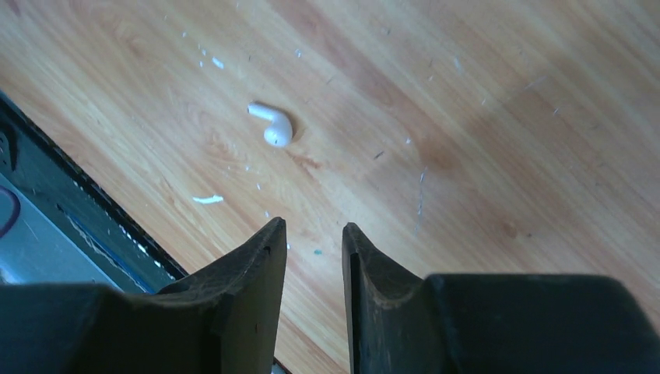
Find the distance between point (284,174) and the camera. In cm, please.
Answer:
20.6 centimetres
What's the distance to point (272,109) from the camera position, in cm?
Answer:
18.4 centimetres
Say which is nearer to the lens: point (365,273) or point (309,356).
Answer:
Point (365,273)
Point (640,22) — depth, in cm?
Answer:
10.6 centimetres
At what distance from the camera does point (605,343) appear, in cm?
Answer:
3.0 centimetres
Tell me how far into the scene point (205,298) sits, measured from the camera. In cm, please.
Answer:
6.1 centimetres
